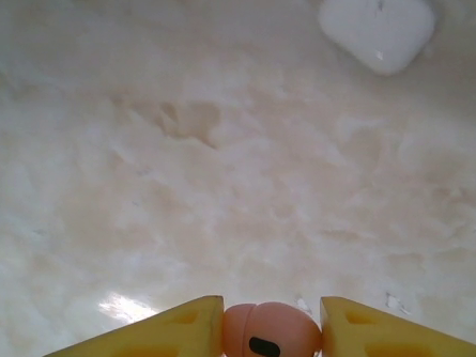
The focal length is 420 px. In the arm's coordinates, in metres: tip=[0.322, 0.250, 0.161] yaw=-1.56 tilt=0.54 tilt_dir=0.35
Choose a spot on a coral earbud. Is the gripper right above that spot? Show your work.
Coral earbud: at (272, 338)
Spot straight below the gripper: (273, 317)
Offset right in the picture ≈ 0.001 m
Offset up in the picture ≈ -0.002 m
Picture right, in the arm's axes = (cos(yaw), sin(yaw)) = (cos(-1.56), sin(-1.56)) = (0.011, -1.000)
Picture up, in the arm's axes = (-sin(yaw), cos(yaw)) = (1.000, 0.011)
Move = offset right * picture right + offset up * picture up = 0.001 * (0.011, -1.000) + (-0.002) * (1.000, 0.011) = (-0.002, -0.001) m
Target = tip + move = (0.322, 0.250) + (-0.002, -0.001) = (0.320, 0.249) m
Distance to move = sqrt((-0.002)^2 + (-0.001)^2) = 0.002 m
Lined up (within 0.02 m)? 0.002 < 0.02, so yes
